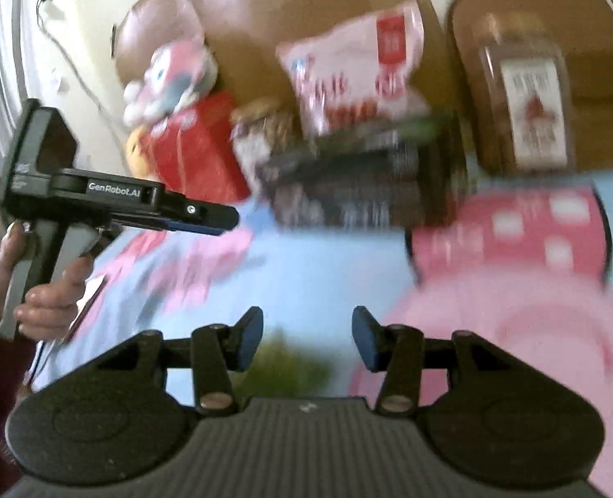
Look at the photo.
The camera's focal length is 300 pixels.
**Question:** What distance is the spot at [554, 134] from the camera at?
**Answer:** Around 20.2 cm.

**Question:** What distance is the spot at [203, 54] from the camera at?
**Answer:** Around 45.9 cm.

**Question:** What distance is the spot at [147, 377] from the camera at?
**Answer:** Around 6.1 cm.

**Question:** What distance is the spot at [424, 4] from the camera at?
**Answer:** Around 30.0 cm.

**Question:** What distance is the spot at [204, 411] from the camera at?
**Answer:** Around 5.5 cm.

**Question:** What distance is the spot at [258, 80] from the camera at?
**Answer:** Around 49.5 cm.

